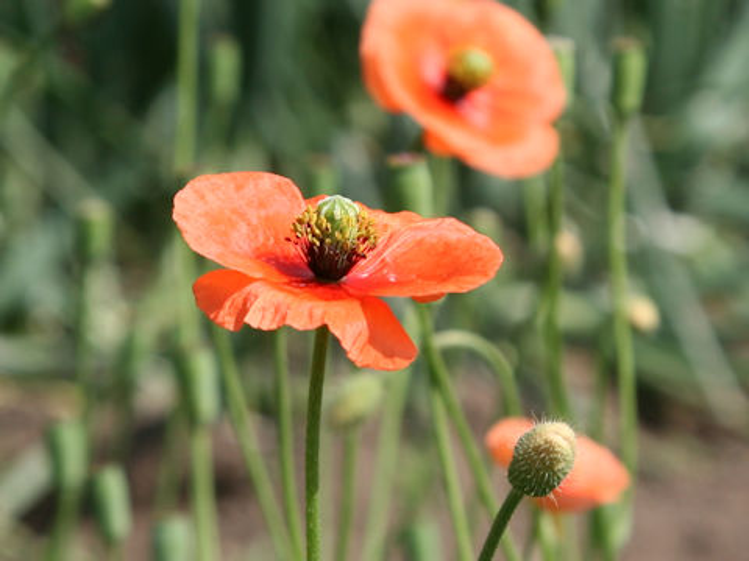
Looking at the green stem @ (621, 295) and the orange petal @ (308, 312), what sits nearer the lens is the orange petal.
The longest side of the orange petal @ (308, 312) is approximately 3.8 cm.
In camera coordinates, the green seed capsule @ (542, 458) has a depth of 34.4 cm.
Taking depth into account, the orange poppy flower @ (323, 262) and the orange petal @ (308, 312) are 4.0 cm apart.
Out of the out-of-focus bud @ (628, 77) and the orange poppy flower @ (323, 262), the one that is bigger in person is the orange poppy flower.
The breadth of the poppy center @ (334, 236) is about 1.4 cm.
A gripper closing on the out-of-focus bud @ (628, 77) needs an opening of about 0.8 cm.
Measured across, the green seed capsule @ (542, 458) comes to 1.0 cm.
